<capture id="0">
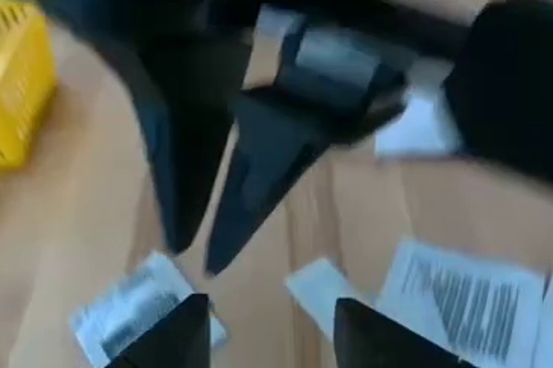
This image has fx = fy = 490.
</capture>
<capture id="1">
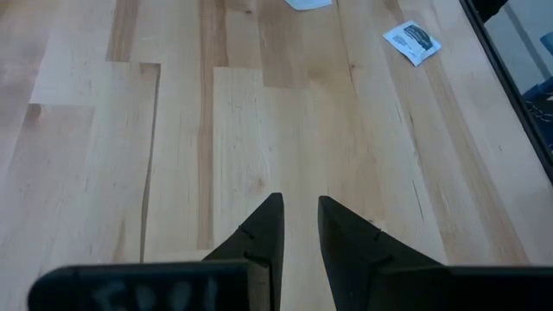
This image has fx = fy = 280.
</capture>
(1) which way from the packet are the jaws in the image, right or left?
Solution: left
